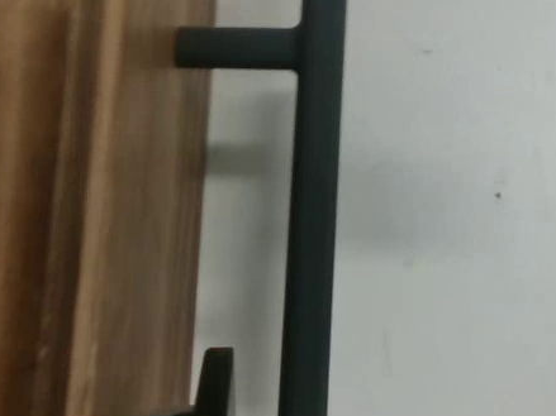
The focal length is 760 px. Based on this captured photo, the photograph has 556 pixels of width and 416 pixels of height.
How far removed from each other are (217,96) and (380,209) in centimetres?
8.8

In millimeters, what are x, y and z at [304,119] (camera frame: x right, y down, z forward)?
(9, -31, 269)

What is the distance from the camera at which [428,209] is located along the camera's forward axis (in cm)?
31.7

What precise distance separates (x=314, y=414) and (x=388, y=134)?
0.422 ft

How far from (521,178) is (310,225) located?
103mm

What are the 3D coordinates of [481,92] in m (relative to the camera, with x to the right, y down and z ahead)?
(0.085, -0.048, 0.323)

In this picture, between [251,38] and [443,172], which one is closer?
[251,38]

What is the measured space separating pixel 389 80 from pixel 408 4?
3.5cm

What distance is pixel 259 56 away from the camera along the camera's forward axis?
0.890ft

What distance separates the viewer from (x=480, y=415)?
0.30 metres

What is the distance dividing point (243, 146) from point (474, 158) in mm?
97

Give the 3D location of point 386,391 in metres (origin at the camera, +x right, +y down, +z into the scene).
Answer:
(0.044, 0.074, 0.306)

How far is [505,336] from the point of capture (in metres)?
0.30

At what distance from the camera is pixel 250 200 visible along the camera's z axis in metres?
0.33

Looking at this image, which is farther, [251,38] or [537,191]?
[537,191]

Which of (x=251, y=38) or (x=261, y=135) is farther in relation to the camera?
(x=261, y=135)

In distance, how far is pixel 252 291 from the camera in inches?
12.62

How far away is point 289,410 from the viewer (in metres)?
0.25

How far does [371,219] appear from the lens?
319 millimetres

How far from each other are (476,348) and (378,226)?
0.205 feet

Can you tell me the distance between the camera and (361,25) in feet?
1.10
